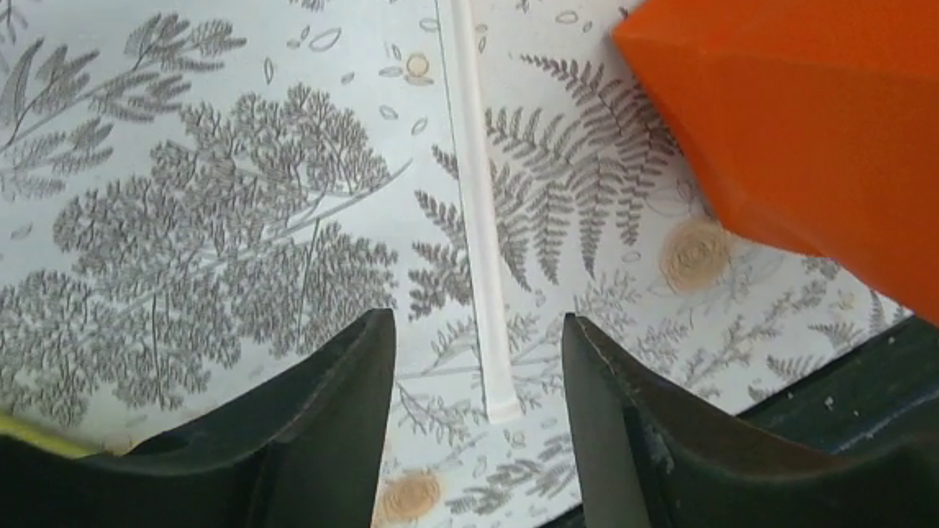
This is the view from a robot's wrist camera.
how far the orange bag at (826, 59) from gripper fingers
In cm, please.

10.5 cm

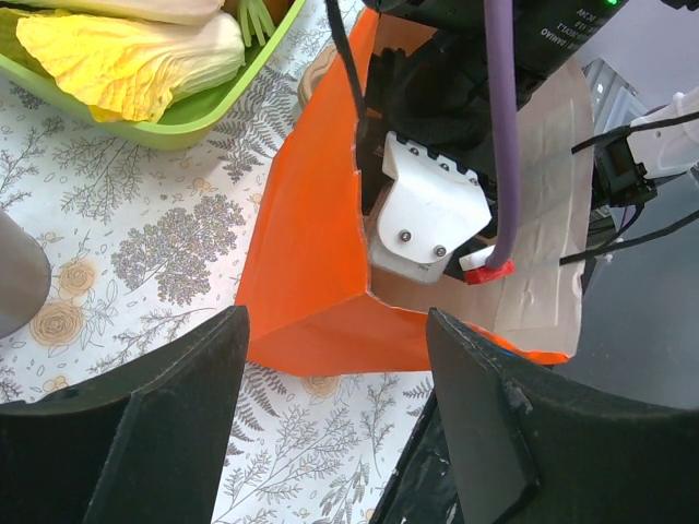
how far the tray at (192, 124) from gripper fingers
In cm, please.

27.9 cm

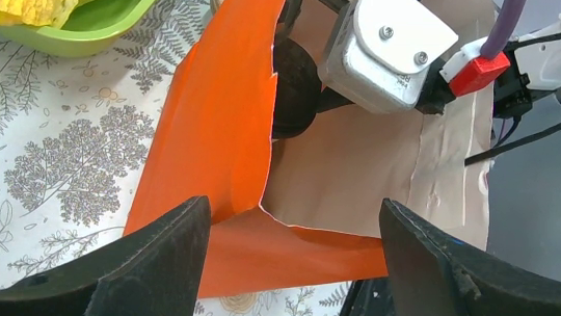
how far the tray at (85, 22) from gripper fingers
In cm, please.

34.2 cm

